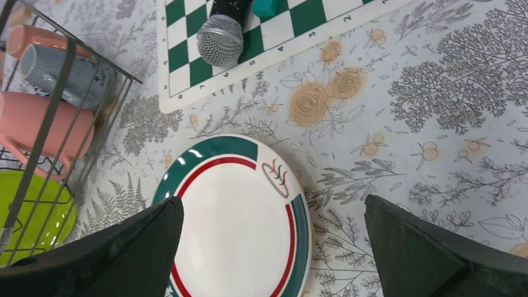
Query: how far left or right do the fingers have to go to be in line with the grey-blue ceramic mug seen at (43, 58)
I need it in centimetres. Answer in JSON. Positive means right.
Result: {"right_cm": -29.3}
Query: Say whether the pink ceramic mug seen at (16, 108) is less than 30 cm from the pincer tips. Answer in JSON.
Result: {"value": false}
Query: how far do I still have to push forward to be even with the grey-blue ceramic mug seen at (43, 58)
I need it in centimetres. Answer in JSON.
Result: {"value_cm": 27.8}
